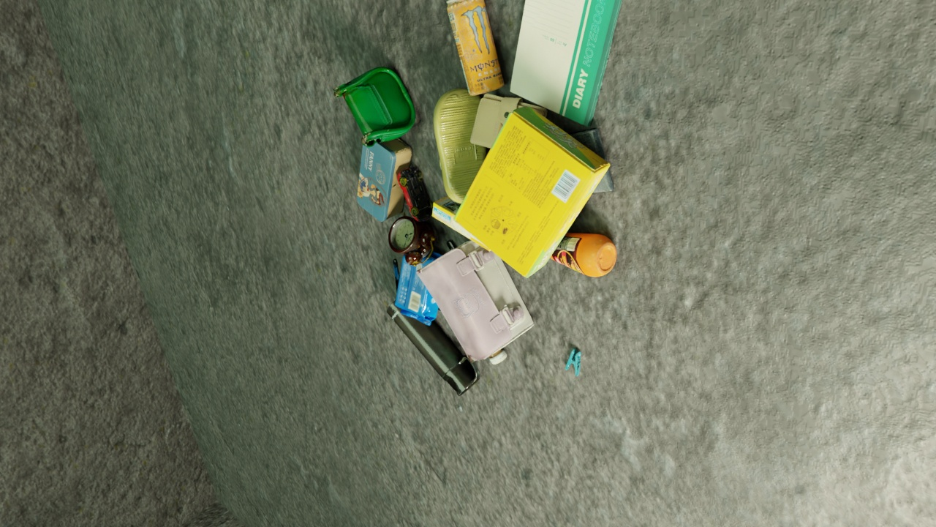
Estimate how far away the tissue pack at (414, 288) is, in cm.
137.4
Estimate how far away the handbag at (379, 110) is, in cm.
121.7
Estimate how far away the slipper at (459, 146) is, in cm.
113.5
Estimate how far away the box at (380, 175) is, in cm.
132.9
